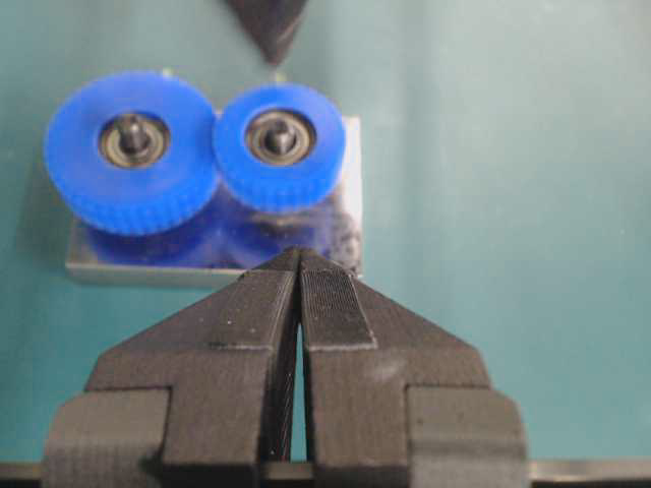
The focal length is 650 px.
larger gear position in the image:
(130, 151)
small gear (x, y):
(279, 144)
